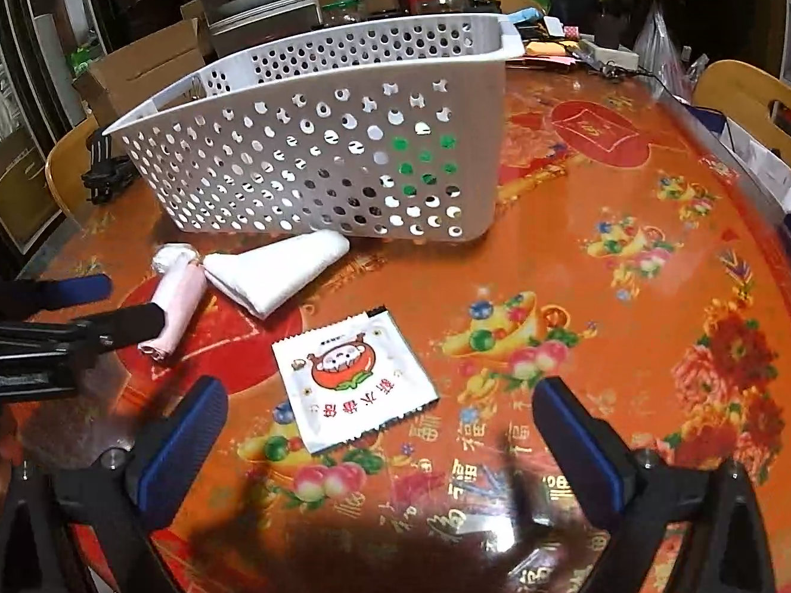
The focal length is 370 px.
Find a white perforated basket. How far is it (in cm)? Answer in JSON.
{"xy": [372, 127], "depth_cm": 17.0}
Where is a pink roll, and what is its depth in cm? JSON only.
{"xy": [180, 291], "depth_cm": 21.3}
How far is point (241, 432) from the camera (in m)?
0.169
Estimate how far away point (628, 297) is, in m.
0.182
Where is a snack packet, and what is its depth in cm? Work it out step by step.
Position in the image: (352, 375)
Opposite edges: (289, 400), (414, 355)
Apparent size = √((414 − 289)² + (400 − 355)²) = 133 px
Actual size ≈ 6.5 cm
Distance from the camera = focal length × actual size ÷ apparent size = 370 × 6.5 ÷ 133 = 18.1 cm
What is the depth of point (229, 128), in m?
0.184
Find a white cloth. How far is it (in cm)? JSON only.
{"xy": [259, 278], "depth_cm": 20.8}
